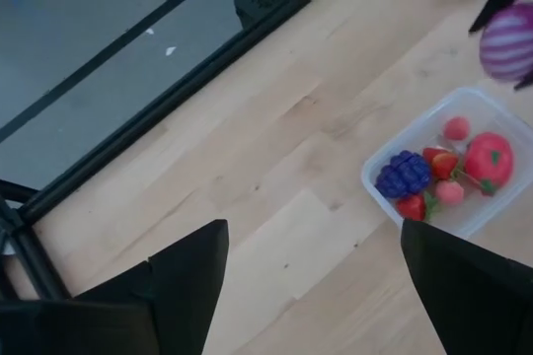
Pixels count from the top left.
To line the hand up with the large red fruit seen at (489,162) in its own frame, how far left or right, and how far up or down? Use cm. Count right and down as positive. [19.9, 4.0]
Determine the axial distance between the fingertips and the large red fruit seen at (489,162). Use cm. 22.3
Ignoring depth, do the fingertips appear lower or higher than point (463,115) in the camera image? lower
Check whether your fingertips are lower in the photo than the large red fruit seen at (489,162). yes
